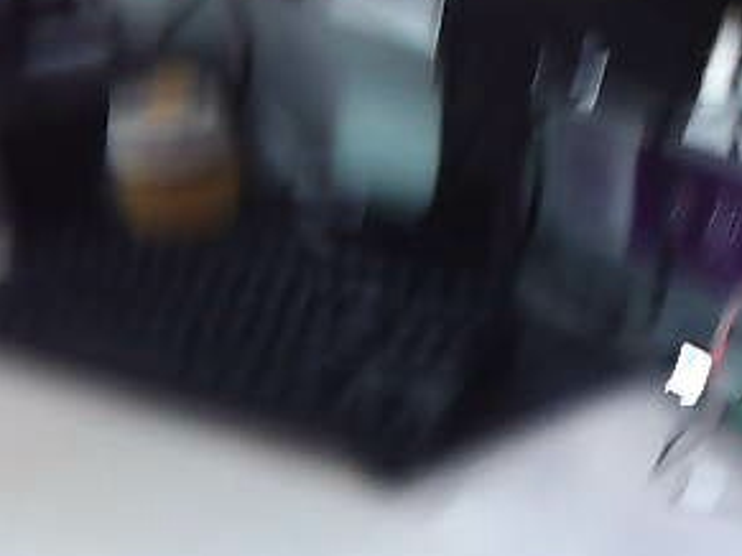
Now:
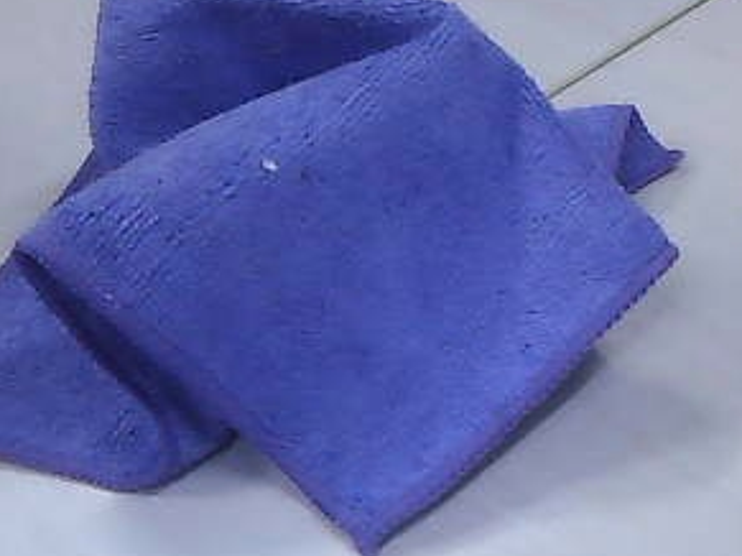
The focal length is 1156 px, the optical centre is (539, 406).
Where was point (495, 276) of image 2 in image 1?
out of view
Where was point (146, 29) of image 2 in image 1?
out of view
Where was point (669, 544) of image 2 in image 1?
out of view
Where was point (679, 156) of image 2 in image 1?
out of view
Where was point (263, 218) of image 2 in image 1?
out of view
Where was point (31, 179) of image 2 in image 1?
out of view
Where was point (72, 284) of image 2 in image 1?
out of view
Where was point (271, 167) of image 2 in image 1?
out of view
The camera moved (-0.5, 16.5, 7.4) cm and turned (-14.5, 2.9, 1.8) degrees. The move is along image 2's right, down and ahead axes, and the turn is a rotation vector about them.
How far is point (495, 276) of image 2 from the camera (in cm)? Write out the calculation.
Same point in image 1: out of view, so can't triangulate
Depth by eye ≈ 30.1 cm
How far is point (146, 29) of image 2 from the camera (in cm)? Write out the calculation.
Same point in image 1: out of view, so can't triangulate
Depth by eye ≈ 31.0 cm
